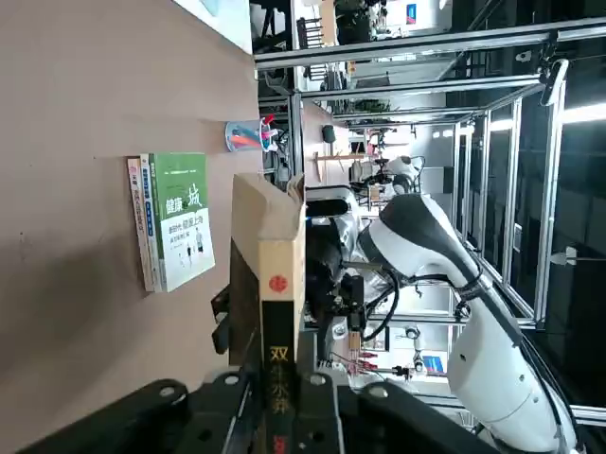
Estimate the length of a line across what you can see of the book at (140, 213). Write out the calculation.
Real span: about 22.6 cm
Edge pixels: (132, 158), (151, 290)
Span in the image = sqrt((151 - 132)^2 + (290 - 158)^2) = 133 px
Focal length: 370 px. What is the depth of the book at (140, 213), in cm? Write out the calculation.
Distance from the camera = focal length * real span / span in the image = 370 * 22.6 / 133 = 62.9 cm
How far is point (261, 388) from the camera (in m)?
0.121
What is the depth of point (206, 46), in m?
0.857
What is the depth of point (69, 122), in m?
0.482
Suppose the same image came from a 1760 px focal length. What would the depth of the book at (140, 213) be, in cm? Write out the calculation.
Distance from the camera = focal length * real span / span in the image = 1760 * 22.6 / 133 = 299.1 cm
